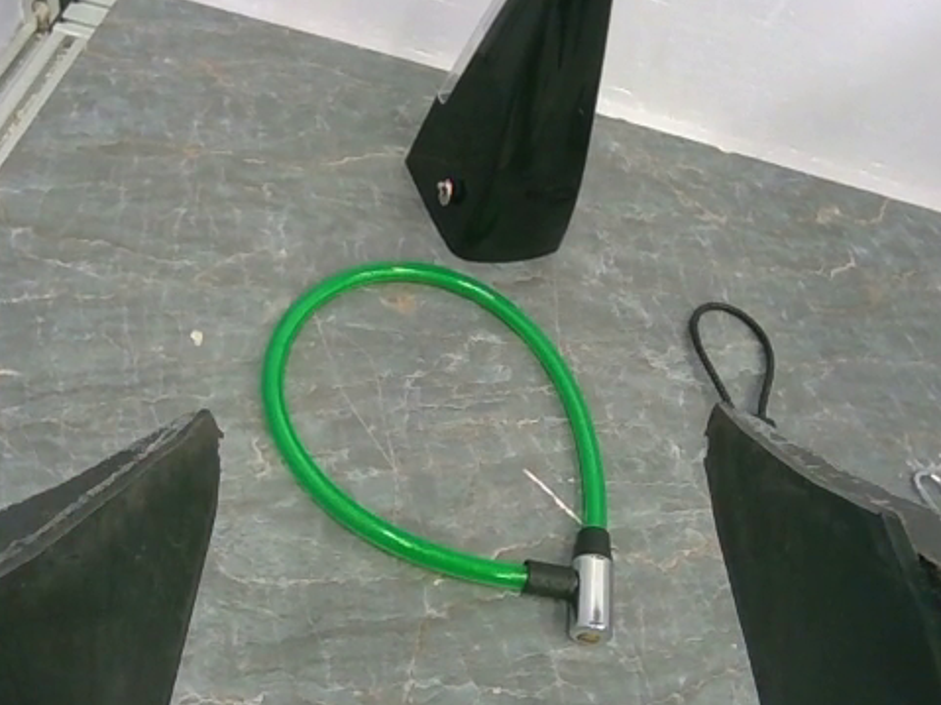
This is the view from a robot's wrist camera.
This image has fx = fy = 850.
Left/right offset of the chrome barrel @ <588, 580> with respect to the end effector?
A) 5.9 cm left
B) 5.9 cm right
B
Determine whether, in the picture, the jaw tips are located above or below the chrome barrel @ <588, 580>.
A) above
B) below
A
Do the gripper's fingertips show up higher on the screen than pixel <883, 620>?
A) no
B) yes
B
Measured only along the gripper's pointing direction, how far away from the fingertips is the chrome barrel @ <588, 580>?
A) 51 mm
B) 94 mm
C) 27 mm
B
